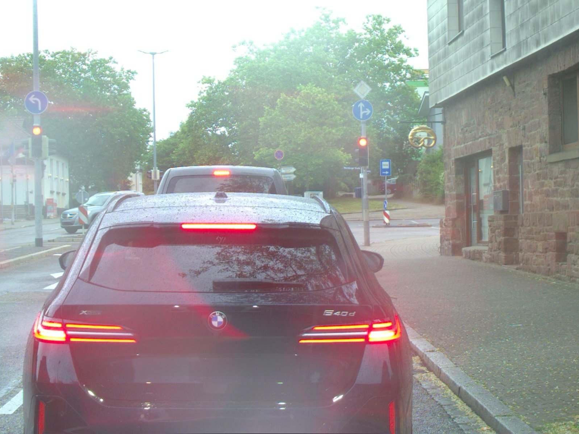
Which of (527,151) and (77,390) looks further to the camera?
(527,151)

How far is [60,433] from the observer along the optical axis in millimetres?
5302

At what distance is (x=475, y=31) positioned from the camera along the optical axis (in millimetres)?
23535

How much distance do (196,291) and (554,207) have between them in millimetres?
14837

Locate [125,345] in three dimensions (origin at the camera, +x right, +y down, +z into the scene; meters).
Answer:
(-0.71, 0.55, 5.38)

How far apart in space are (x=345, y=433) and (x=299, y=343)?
43cm

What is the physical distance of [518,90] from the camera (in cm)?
2158

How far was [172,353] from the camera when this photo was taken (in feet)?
17.4

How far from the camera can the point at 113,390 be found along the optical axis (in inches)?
207

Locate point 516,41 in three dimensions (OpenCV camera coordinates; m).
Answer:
(3.90, -3.01, 21.44)

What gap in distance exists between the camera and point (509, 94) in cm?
2215

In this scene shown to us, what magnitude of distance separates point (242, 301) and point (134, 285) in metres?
0.47

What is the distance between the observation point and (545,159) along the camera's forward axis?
1990 centimetres

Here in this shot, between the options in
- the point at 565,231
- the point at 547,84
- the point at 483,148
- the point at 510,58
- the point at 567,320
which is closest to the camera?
the point at 567,320

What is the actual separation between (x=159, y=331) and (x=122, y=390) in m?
0.29

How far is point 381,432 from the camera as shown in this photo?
536 centimetres

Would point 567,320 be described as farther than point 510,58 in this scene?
No

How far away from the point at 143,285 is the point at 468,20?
20.7m

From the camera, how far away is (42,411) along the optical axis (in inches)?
210

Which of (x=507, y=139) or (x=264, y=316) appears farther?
(x=507, y=139)

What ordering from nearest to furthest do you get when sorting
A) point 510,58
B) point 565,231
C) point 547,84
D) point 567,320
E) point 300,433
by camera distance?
point 300,433 → point 567,320 → point 565,231 → point 547,84 → point 510,58

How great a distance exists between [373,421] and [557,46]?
13819mm

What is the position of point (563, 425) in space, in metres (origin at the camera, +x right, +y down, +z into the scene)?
(1.72, 1.30, 7.80)
